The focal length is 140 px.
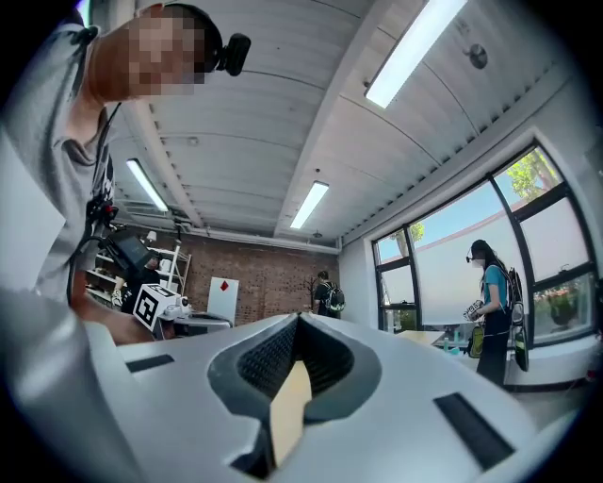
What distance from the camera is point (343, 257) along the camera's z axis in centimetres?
369.2

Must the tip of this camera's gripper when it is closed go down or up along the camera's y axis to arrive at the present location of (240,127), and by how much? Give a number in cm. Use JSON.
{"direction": "up", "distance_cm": 130.1}

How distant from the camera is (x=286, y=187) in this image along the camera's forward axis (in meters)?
2.092

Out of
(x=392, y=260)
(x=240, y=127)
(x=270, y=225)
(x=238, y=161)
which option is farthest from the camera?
(x=270, y=225)

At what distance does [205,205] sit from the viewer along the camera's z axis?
8.204 ft

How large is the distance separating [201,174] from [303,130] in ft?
5.364

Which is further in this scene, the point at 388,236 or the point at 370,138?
the point at 388,236

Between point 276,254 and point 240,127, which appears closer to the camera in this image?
point 240,127

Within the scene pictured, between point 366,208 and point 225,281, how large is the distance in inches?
116.30

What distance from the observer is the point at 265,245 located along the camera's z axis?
3.479 m

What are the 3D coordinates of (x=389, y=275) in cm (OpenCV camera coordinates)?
(182.8, 64.3, 260.2)

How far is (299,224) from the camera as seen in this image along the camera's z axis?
2.460 metres

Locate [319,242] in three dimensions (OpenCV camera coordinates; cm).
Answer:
(54.5, -4.4, 392.9)

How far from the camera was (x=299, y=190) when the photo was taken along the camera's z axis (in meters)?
2.153

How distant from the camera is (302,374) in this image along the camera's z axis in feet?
2.409

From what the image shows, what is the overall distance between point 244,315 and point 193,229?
2.204 meters

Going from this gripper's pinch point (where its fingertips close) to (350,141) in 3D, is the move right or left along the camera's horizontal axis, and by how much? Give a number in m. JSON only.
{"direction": "right", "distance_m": 0.561}

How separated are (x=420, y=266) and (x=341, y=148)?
2.240m

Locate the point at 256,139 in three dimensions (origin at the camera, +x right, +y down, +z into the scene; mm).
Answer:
(-489, -1183, 1348)

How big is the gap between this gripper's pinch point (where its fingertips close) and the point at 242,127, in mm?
1809

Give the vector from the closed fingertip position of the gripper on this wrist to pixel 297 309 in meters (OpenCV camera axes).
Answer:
(-0.065, 1.491, 3.081)

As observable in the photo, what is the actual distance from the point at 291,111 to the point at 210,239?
10.225 feet

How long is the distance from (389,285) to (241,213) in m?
3.396

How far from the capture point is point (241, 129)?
122.6 cm

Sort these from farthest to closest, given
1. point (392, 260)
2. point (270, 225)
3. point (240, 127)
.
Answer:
1. point (270, 225)
2. point (392, 260)
3. point (240, 127)

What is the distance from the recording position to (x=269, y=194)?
2263mm

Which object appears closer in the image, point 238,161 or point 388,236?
point 238,161
